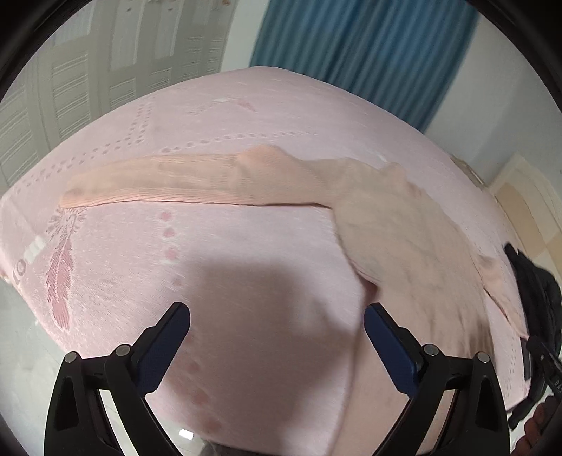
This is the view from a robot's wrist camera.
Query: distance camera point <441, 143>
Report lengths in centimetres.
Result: Approximately 169.4 cm
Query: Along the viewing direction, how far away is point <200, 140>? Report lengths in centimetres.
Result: Approximately 32.9 cm
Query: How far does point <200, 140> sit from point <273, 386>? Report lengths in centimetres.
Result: Approximately 37.0 cm
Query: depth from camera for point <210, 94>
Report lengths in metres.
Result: Approximately 0.505 m
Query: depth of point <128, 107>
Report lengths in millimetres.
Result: Approximately 383 mm
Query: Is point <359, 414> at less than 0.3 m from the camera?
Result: Yes
